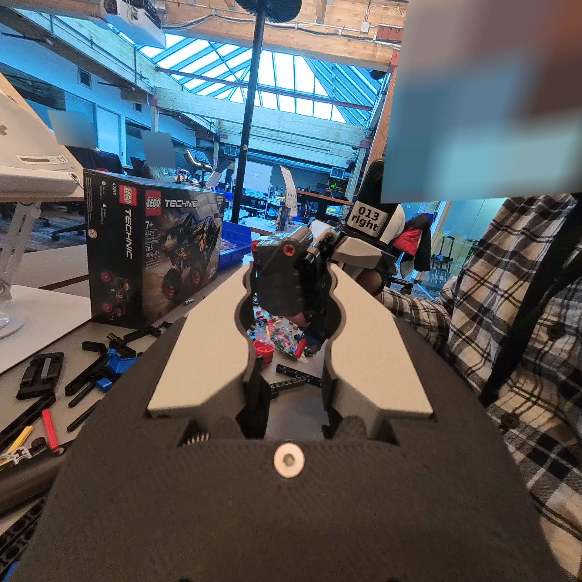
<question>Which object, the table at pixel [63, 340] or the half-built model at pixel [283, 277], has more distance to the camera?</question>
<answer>the table</answer>
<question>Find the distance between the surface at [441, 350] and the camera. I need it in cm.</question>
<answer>35.7 centimeters</answer>
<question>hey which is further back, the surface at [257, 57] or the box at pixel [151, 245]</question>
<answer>the surface at [257, 57]</answer>
